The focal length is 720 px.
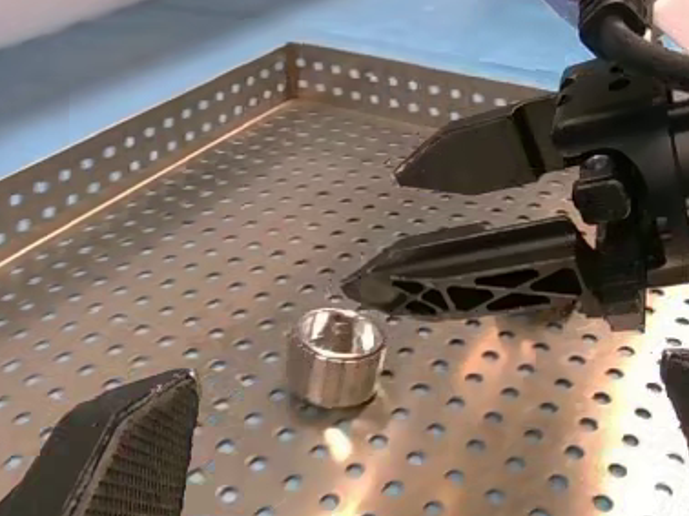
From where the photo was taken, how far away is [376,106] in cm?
47.8

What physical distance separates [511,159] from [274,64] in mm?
273

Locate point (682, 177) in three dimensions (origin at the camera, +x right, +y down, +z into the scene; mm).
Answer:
(86, -20, 180)

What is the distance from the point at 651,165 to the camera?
18.2cm

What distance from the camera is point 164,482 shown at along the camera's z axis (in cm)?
8.8

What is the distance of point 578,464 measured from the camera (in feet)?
0.789

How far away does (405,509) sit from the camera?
228 millimetres

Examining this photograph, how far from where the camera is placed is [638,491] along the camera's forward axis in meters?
0.231

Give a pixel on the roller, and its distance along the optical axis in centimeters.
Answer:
[334,352], 25.6 centimeters

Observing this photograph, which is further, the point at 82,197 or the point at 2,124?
the point at 2,124

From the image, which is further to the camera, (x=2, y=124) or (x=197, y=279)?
(x=2, y=124)

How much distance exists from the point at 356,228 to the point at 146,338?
0.119 meters

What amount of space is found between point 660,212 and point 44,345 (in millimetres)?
242

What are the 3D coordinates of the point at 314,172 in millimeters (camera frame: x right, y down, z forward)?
(-17, -49, 415)

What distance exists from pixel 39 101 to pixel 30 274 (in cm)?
20.0

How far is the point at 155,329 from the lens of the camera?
305 mm

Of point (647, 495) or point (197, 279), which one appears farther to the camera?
point (197, 279)

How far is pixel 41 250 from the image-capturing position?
0.352m
